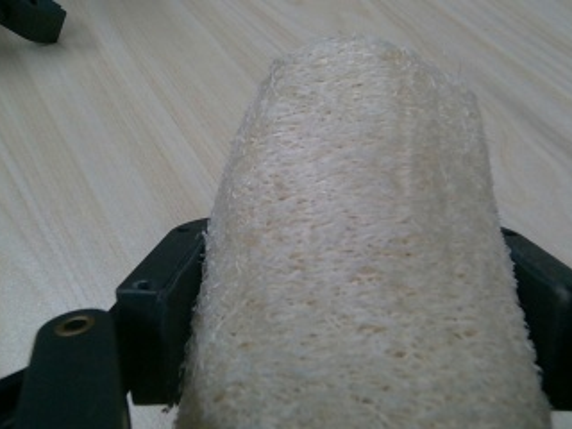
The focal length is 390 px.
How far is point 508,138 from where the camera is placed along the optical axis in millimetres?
152

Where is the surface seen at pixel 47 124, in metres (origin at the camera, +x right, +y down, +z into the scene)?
(-0.102, -0.039, 0.170)

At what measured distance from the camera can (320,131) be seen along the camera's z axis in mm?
73

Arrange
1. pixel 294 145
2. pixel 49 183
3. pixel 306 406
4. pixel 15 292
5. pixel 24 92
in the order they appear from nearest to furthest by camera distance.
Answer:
pixel 306 406, pixel 294 145, pixel 15 292, pixel 49 183, pixel 24 92

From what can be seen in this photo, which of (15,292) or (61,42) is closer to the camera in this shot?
(15,292)

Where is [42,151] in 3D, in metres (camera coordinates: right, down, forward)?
(-0.100, -0.026, 0.163)

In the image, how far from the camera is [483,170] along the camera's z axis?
0.08m

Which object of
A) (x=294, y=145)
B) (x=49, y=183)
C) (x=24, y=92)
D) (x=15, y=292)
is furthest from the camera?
(x=24, y=92)

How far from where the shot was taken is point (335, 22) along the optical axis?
19.2 cm

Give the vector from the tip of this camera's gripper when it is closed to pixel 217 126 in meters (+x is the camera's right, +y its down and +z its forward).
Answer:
(-0.042, -0.043, 0.051)

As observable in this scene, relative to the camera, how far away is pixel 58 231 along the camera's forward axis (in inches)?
5.67

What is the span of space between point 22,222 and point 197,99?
83 millimetres

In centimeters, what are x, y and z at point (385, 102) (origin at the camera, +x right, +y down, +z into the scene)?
(2.0, -2.2, 7.6)

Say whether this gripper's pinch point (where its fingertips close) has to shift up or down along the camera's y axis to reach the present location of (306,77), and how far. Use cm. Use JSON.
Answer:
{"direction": "up", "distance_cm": 3.5}

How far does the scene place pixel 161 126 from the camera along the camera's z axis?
0.17 m

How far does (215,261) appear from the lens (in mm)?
73

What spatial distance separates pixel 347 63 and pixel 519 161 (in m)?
0.10

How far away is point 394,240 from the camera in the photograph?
6.0cm

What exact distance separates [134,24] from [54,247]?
12.3 centimetres

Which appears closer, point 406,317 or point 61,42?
point 406,317

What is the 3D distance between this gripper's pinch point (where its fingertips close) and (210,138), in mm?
76

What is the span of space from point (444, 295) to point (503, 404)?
16 mm

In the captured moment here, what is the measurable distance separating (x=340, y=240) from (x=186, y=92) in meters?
0.14

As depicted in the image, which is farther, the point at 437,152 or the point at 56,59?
the point at 56,59

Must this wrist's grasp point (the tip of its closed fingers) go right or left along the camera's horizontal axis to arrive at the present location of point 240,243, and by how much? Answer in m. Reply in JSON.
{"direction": "left", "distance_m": 0.021}

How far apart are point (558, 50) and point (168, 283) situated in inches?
7.93

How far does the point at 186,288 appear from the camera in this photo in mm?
75
